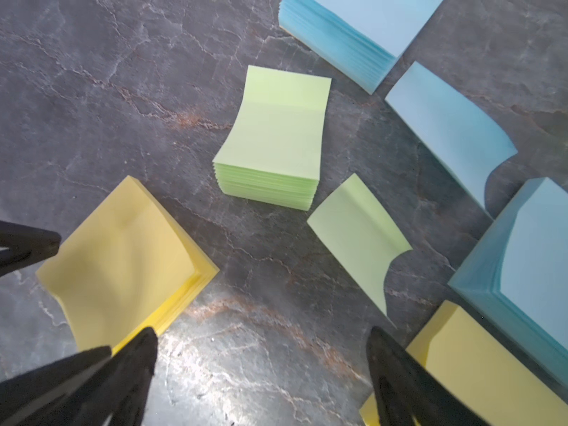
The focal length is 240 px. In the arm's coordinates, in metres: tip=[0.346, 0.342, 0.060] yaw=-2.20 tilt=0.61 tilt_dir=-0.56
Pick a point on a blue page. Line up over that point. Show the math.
Blue page: pixel (471, 145)
Where the gripper would land: (264, 311)
Offset right in the picture ≈ 0.120 m
Offset up in the picture ≈ 0.091 m
Picture right, in the arm's axes = (cos(yaw), sin(yaw)) = (cos(-2.20), sin(-2.20)) = (-0.589, -0.808)
Picture up, in the arm's axes = (-sin(yaw), cos(yaw)) = (0.808, -0.589)
Move = offset right × picture right + offset up × picture up = 0.120 × (-0.589, -0.808) + 0.091 × (0.808, -0.589) = (0.003, -0.151) m
Goal = tip + move = (0.346, 0.342) + (0.003, -0.151) = (0.349, 0.191) m
Distance to move = √(0.003² + (-0.151)²) = 0.151 m
Lined up before the move (within 0.02 m)? 0.151 ≥ 0.02, so no
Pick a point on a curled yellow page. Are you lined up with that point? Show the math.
Curled yellow page: pixel (454, 348)
Where the gripper would land: (264, 311)
Offset right in the picture ≈ 0.098 m
Offset up in the picture ≈ -0.012 m
Picture right, in the arm's axes = (cos(yaw), sin(yaw)) = (cos(-2.20), sin(-2.20)) = (-0.589, -0.808)
Picture up, in the arm's axes = (-sin(yaw), cos(yaw)) = (0.808, -0.589)
Move = offset right × picture right + offset up × picture up = 0.098 × (-0.589, -0.808) + (-0.012) × (0.808, -0.589) = (-0.067, -0.072) m
Goal = tip + move = (0.346, 0.342) + (-0.067, -0.072) = (0.279, 0.270) m
Distance to move = √((-0.067)² + (-0.072)²) = 0.098 m
Lined up (within 0.02 m)? 0.098 ≥ 0.02, so no
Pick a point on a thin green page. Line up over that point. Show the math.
Thin green page: pixel (353, 225)
Where the gripper would land: (264, 311)
Offset right in the picture ≈ 0.053 m
Offset up in the picture ≈ 0.048 m
Picture right, in the arm's axes = (cos(yaw), sin(yaw)) = (cos(-2.20), sin(-2.20)) = (-0.589, -0.808)
Picture up, in the arm's axes = (-sin(yaw), cos(yaw)) = (0.808, -0.589)
Move = offset right × picture right + offset up × picture up = 0.053 × (-0.589, -0.808) + 0.048 × (0.808, -0.589) = (0.008, -0.071) m
Goal = tip + move = (0.346, 0.342) + (0.008, -0.071) = (0.354, 0.271) m
Distance to move = √(0.008² + (-0.071)²) = 0.071 m
Lined up before the move (within 0.02 m)? 0.071 ≥ 0.02, so no
